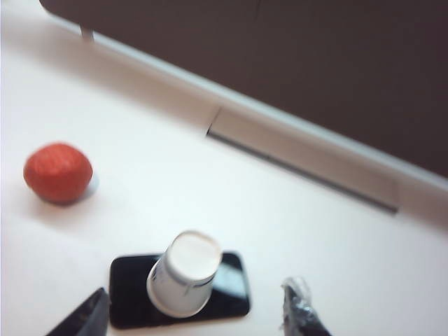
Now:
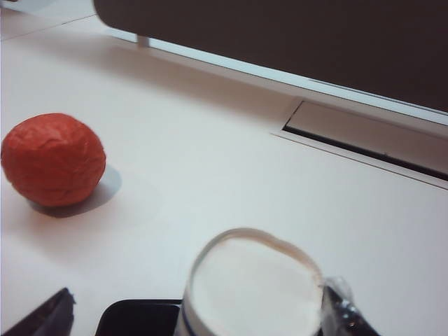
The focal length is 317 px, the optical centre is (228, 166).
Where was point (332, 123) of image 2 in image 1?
[239, 129]
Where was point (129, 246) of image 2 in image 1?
[113, 226]
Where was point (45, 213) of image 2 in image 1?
[53, 204]
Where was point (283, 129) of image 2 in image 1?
[206, 134]
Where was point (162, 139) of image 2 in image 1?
[121, 144]
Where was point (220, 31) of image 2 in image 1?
[159, 44]
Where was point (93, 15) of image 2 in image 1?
out of view
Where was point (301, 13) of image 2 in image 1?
[222, 46]
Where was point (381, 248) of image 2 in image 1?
[255, 219]
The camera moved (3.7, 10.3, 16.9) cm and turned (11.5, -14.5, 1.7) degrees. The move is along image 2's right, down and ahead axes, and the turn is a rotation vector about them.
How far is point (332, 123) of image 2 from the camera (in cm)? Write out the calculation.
In image 1: (239, 129)
Lens distortion: small
Corrected for the turn = (239, 129) rotated by (-11.5, 14.5, -1.7) degrees = (322, 191)
Shift in y = 191 - 123 = 68 px
Pixels from centre = 191 - 166 = 25 px
Depth = (focal length * move down - pixels from centre * move ahead) / shift = (317 * 10.3 - 25 * 16.9) / 68 = (3265.1 - 422.5) / 68 = 2842.6 / 68 = 41.8 cm
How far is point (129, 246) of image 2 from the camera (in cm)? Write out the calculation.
In image 1: (113, 226)
Lens distortion: small
Corrected for the turn = (113, 226) rotated by (-11.5, 14.5, -1.7) degrees = (197, 292)
Shift in x = 197 - 129 = 68 px
Pixels from centre = 197 - 228 = -31 px
Depth = (focal length * move right - pixels from centre * move ahead) / shift = (317 * 3.7 - (-31) * 16.9) / 68 = (1172.9 - (-523.9)) / 68 = 1696.8 / 68 = 25.0 cm
